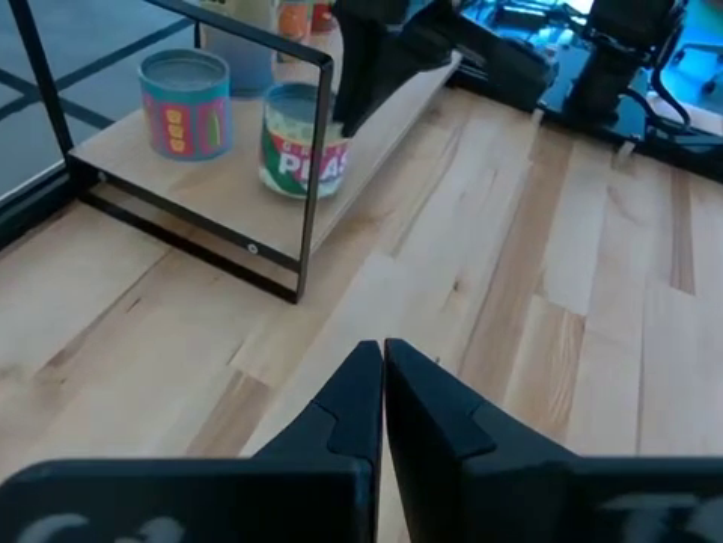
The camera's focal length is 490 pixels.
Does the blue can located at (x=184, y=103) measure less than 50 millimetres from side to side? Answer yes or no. No.
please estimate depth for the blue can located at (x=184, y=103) Around 336 millimetres.
